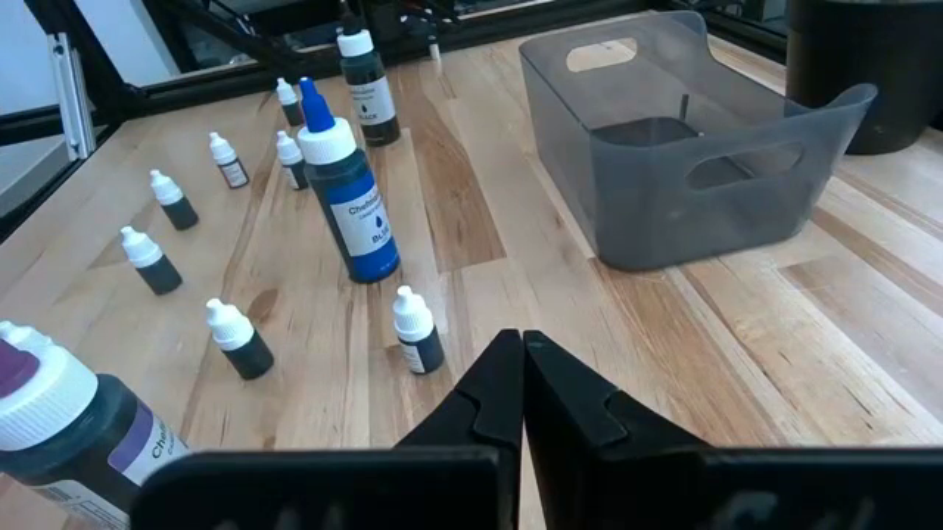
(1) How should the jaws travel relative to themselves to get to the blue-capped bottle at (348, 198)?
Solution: Left by 81 mm, up by 0 mm and forward by 156 mm
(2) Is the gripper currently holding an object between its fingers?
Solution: No, the gripper's fingers are closed together with nothing held between them.
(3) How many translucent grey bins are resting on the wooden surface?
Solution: There is one translucent grey bin on the wooden surface.
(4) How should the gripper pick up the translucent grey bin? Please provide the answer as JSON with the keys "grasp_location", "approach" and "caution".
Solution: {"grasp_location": "the upper rim or the edge of a handle cut-out", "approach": "from above, with one finger on each side of the thin wall", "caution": "lift slowly and keep the bin level, as gripping one side may cause it to tilt"}
